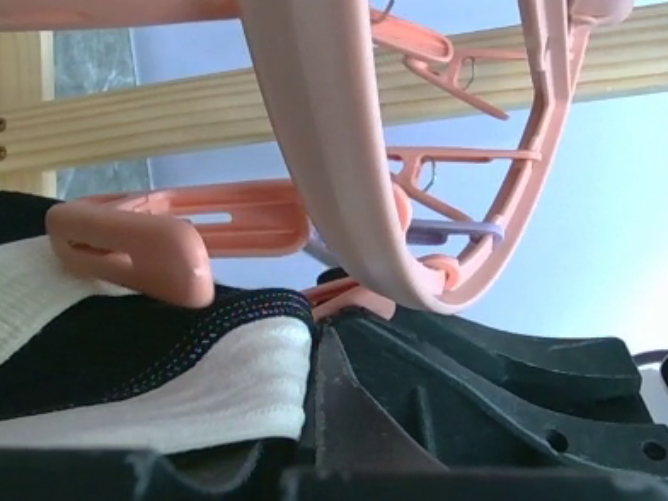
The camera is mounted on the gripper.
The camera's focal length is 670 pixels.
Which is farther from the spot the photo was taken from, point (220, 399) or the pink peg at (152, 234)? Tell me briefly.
Farther: the pink peg at (152, 234)
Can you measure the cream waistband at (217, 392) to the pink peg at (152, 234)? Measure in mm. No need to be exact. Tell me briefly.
Around 34 millimetres, point to point.
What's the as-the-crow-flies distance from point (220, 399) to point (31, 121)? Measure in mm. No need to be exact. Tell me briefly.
roughly 444 millimetres
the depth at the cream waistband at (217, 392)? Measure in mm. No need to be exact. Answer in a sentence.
The depth is 104 millimetres.
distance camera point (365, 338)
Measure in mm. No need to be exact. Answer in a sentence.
I'd say 180 millimetres.
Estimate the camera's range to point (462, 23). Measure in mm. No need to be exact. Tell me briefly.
Maybe 701 millimetres.
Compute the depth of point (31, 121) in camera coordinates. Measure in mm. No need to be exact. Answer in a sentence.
Point (31, 121) sits about 478 millimetres away.
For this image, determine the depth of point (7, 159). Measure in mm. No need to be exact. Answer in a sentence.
I'd say 481 millimetres.
